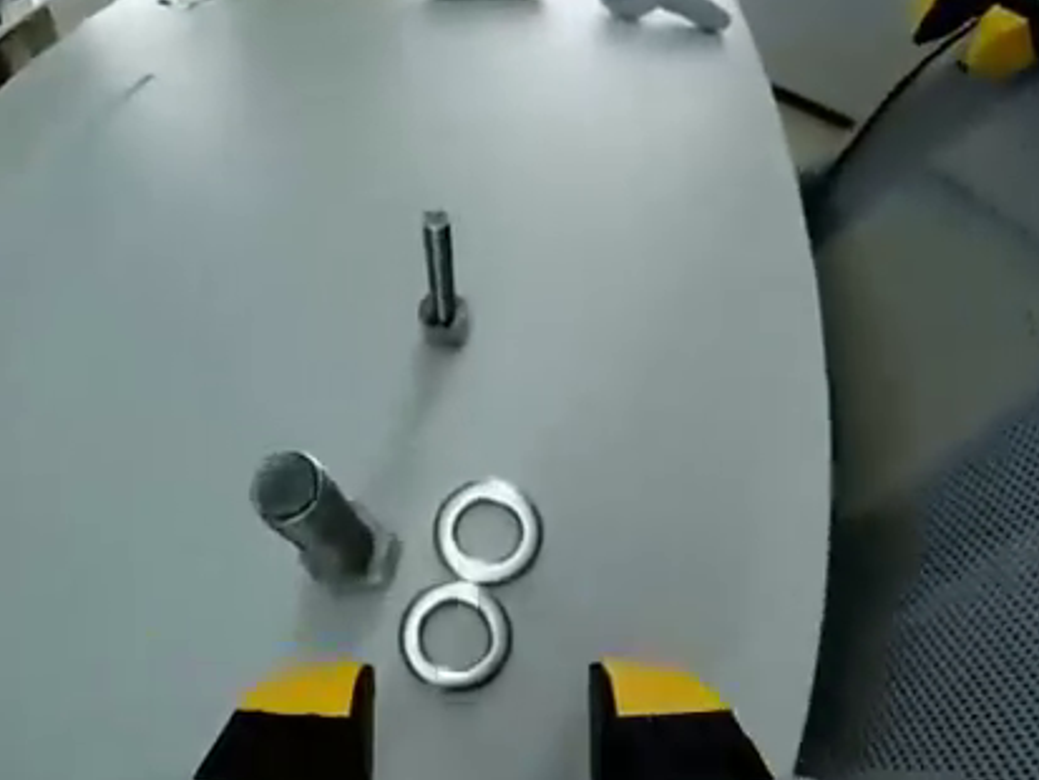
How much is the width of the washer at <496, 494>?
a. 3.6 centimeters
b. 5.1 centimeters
a
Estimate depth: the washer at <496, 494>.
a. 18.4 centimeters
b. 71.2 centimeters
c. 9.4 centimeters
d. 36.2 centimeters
a
